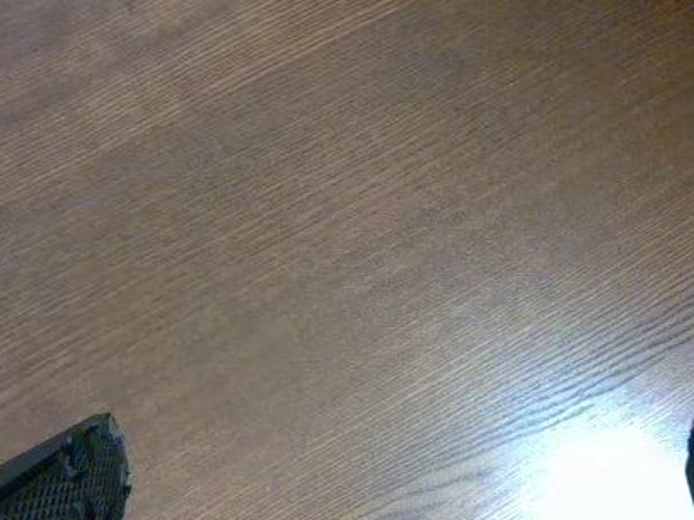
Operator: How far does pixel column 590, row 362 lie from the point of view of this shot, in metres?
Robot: Approximately 0.331 m.
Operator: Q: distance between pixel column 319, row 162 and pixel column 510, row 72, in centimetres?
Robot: Approximately 13.2 cm.
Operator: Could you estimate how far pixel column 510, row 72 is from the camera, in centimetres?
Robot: Approximately 33.2 cm.
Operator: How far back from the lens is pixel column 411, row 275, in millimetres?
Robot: Approximately 326 mm.
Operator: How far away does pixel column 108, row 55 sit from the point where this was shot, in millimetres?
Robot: Approximately 320 mm.
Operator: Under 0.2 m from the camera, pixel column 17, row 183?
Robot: No.
